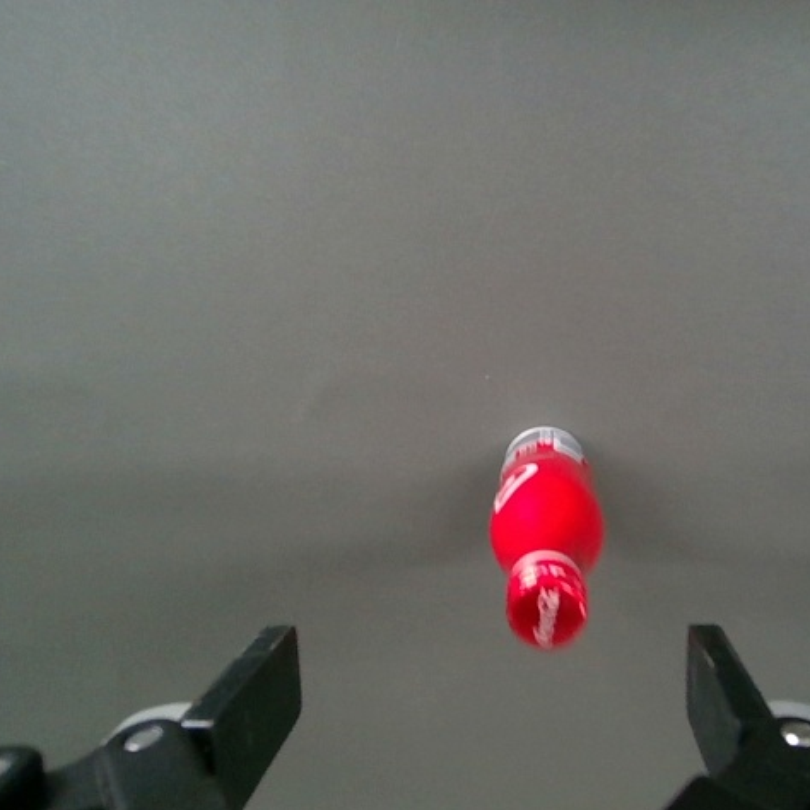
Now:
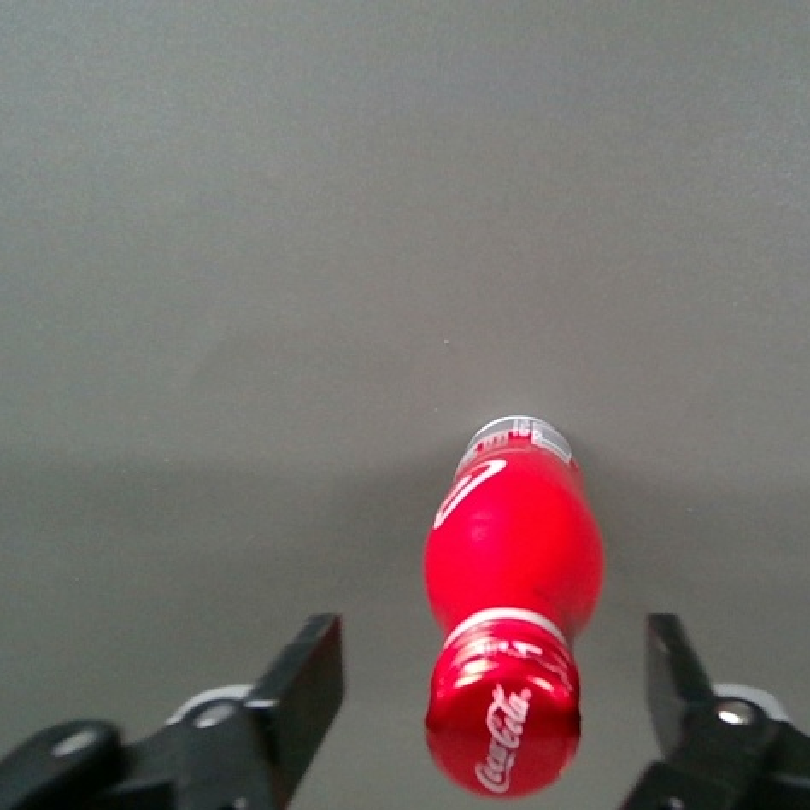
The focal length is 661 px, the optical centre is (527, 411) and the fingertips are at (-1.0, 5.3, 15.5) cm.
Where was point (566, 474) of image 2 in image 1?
[582, 469]
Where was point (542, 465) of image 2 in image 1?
[562, 467]
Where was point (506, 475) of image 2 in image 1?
[538, 477]
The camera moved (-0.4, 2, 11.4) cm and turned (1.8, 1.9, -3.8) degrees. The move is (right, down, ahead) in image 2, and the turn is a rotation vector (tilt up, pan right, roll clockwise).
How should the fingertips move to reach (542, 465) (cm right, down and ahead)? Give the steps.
In image 1: (562, 467)
Lens distortion: small, but the point shifts too little to triangulate reliably
Depth ≈ 21.2 cm
Right of the camera = (x - centre x) * depth / focal length = (542 - 527) * 21.2 / 661 = 0.5 cm
Down from the camera = (y - centre y) * depth / focal length = (465 - 411) * 21.2 / 661 = 1.7 cm
Offset = (right, down, depth) - fingertips = (0.5, 1.7, 21.2) - (-1.0, 5.3, 15.5) = (1.5, -3.6, 5.7) cm
Between the fingers? no
